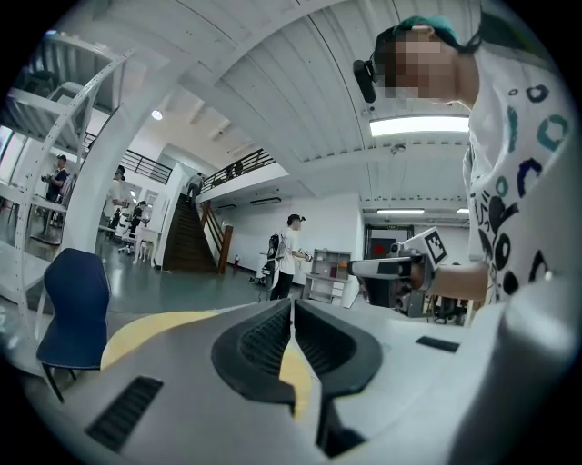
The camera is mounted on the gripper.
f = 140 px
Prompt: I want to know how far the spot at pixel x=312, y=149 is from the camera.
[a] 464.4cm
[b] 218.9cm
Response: [b]

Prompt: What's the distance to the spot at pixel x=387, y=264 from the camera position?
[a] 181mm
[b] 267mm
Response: [a]

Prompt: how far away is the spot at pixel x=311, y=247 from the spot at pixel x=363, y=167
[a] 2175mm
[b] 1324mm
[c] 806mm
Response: [a]

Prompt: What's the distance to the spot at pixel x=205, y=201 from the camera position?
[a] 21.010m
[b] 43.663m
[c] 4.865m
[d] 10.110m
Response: [c]

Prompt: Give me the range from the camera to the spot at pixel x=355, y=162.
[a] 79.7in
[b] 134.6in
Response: [a]

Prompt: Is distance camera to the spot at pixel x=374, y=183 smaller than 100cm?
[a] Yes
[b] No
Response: [b]

